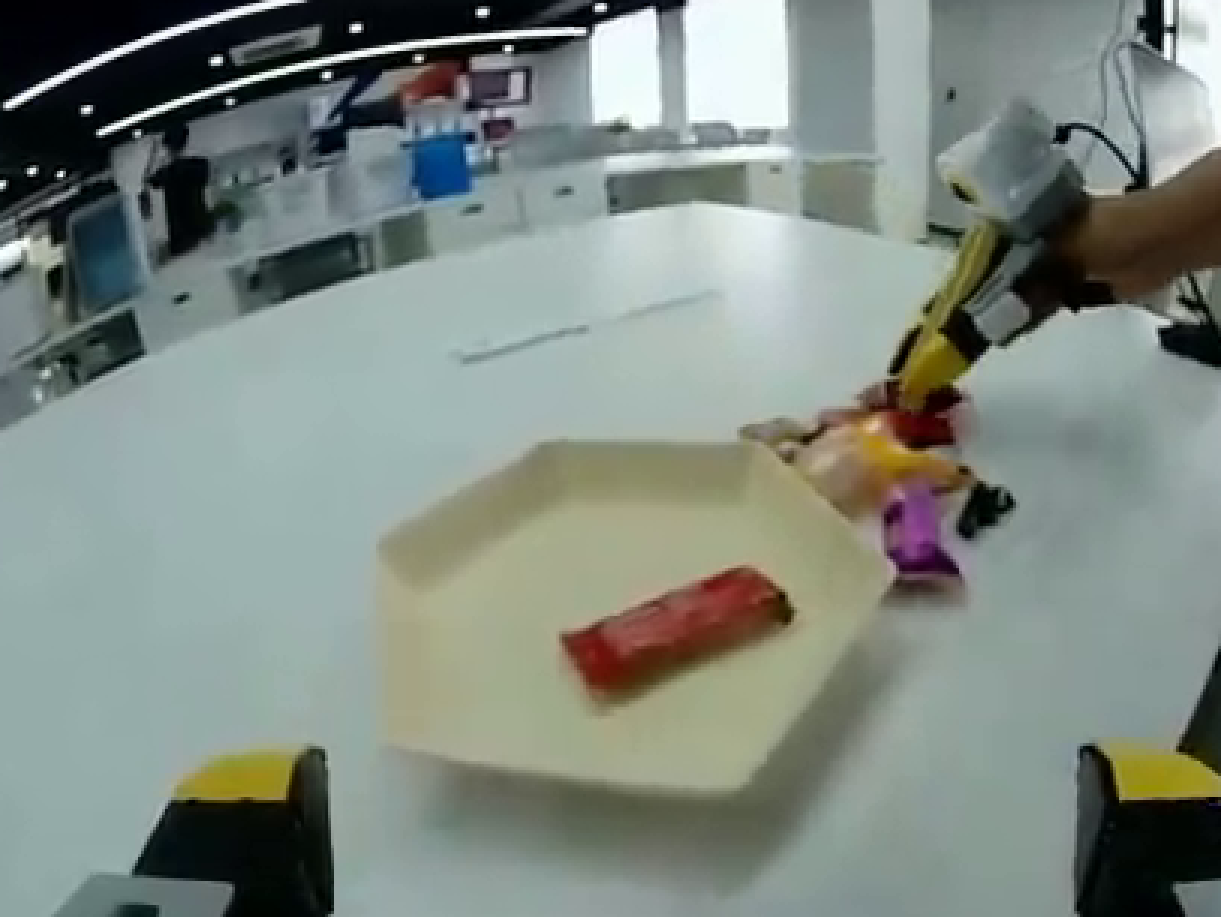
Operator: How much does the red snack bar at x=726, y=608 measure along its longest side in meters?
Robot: 0.086
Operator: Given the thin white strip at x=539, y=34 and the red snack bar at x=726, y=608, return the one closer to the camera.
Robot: red snack bar
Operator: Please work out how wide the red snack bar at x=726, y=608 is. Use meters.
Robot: 0.029
